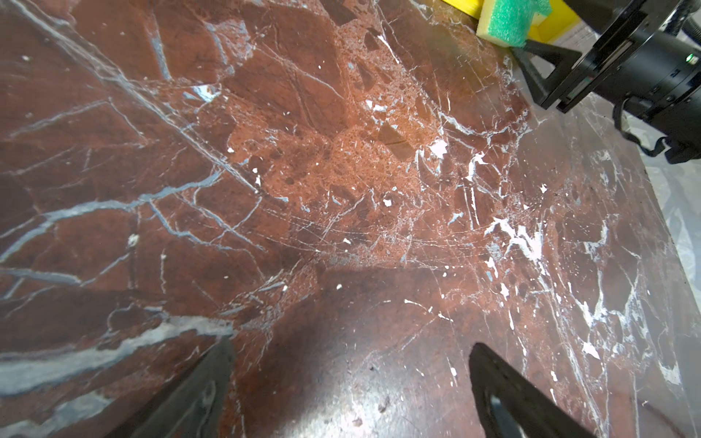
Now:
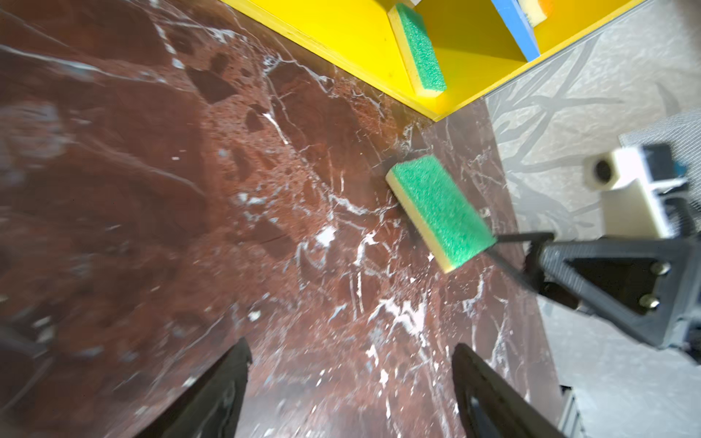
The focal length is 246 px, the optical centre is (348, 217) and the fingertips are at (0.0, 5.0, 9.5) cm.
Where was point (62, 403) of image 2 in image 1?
[271, 228]
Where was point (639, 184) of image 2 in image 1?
out of view
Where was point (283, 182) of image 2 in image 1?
[399, 95]
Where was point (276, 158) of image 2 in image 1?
[391, 74]
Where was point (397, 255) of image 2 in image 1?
[507, 180]
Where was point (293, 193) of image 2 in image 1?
[407, 106]
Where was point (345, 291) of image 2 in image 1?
[460, 201]
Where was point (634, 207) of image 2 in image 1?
out of view
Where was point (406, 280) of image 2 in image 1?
[519, 205]
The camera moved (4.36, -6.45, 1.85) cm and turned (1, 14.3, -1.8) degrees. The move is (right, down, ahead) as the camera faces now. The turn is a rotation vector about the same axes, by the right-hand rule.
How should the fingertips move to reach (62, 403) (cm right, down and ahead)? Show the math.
Same point in image 1: (271, 228)
Lens distortion: small
Without the rotation = (271, 228) rotated by (-1, -14.3, 1.8) degrees = (196, 230)
Disparity in y = 230 - 403 = -173 px
Pixels from centre = 230 - 217 = 13 px
Depth = (focal length · move down - pixels from centre · move ahead) / disparity = (246 · (-6.45) - 13 · 1.85) / (-173) = (-1586.7 - 24.05) / (-173) = -1610.75 / (-173) = 9.3 cm
Right of the camera ≈ -10.9 cm
Down from the camera ≈ 6.6 cm
Offset = (right, down, depth) - fingertips = (-10.9, 6.6, 9.3) - (0.0, 5.0, 9.5) = (-10.9, 1.6, -0.2) cm
Is that point where the fingertips would close? no
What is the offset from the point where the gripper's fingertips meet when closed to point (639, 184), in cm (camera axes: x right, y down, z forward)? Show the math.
Same point in image 1: out of view, so can't triangulate
Estimated depth ≈ 19.8 cm
Right of the camera ≈ 23.6 cm
Down from the camera ≈ -2.5 cm
Offset = (right, down, depth) - fingertips = (23.6, -2.5, 19.8) - (0.0, 5.0, 9.5) = (23.6, -7.5, 10.3) cm
Is that point where the fingertips would close? no
